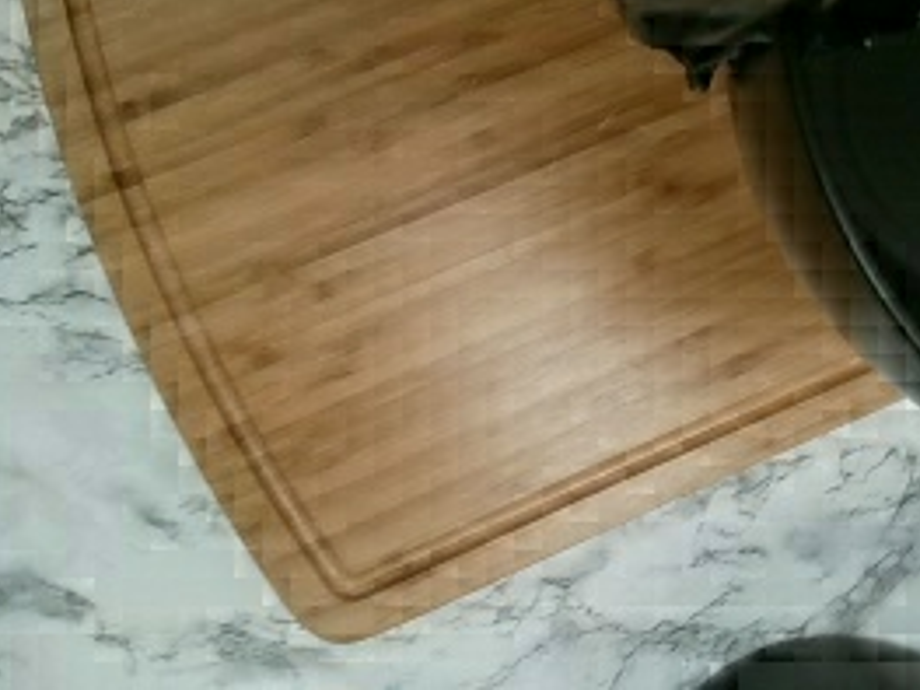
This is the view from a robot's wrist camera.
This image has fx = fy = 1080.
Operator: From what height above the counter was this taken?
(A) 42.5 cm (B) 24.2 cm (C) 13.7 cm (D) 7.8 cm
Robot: (A)
